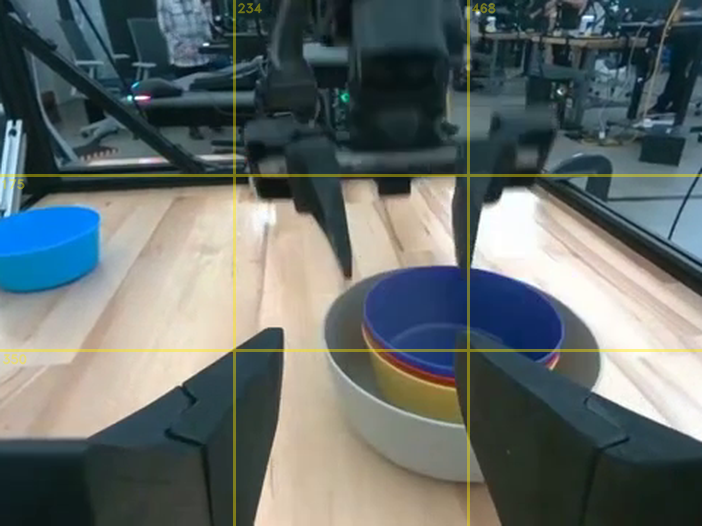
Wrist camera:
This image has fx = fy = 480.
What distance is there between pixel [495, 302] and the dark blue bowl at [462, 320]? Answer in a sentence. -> The distance from pixel [495, 302] to the dark blue bowl at [462, 320] is 2.6 cm.
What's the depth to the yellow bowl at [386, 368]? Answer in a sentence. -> From the lens, the yellow bowl at [386, 368] is about 26.0 cm away.
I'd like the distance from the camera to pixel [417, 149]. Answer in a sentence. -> The distance between the lens and pixel [417, 149] is 29.4 cm.
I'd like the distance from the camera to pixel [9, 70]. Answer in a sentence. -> The estimated depth of pixel [9, 70] from the camera is 62.1 cm.
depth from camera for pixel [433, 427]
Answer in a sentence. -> From the viewpoint of this photo, pixel [433, 427] is 22.8 cm away.
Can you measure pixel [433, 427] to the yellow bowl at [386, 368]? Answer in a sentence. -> A straight line from pixel [433, 427] to the yellow bowl at [386, 368] would be 4.3 cm long.
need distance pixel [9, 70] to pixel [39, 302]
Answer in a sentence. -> From pixel [9, 70] to pixel [39, 302] it is 39.6 cm.
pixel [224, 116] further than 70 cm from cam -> Yes
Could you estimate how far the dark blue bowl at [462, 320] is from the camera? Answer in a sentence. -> Seen from the camera, the dark blue bowl at [462, 320] lies at a depth of 32.1 cm.
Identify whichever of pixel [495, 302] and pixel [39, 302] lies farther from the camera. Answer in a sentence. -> In terms of distance to the camera, between pixel [495, 302] and pixel [39, 302] the larger belongs to pixel [39, 302].
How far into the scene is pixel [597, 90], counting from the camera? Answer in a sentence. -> The camera is separated from pixel [597, 90] by 477.6 cm.
